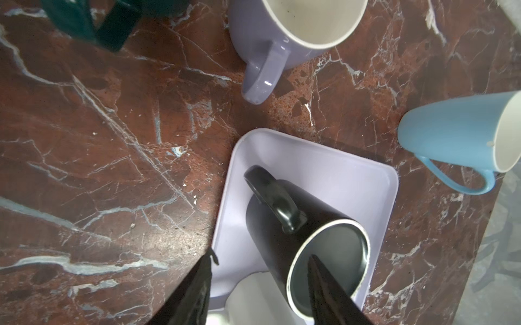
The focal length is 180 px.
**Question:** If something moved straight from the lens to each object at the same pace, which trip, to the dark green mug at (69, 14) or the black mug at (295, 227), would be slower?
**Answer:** the black mug

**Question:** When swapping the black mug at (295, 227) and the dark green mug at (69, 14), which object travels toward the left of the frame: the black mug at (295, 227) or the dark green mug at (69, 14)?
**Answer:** the black mug

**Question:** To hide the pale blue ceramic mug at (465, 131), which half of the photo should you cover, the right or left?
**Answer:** right

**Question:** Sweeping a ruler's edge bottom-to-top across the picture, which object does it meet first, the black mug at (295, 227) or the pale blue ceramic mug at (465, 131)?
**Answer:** the black mug

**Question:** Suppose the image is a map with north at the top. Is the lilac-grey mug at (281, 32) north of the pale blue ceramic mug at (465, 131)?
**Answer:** yes

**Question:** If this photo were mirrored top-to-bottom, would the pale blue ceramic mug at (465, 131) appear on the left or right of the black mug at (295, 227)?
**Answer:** right

